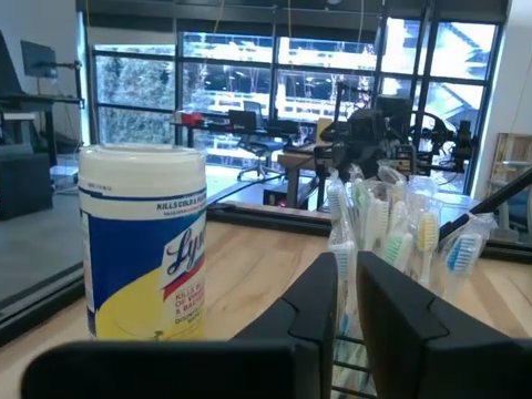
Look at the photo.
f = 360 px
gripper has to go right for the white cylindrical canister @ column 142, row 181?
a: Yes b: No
b

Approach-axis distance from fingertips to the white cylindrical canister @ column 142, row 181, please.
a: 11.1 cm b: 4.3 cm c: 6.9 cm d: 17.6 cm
d

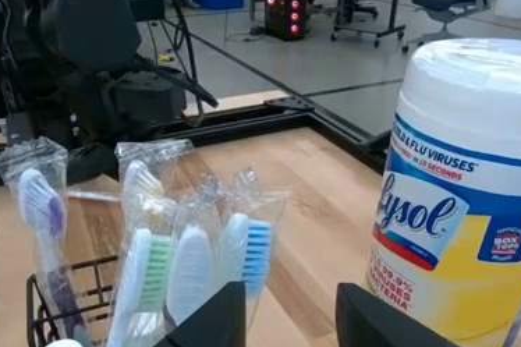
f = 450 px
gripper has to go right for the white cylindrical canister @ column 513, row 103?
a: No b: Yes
b

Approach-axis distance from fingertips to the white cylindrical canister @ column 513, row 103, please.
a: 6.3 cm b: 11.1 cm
b

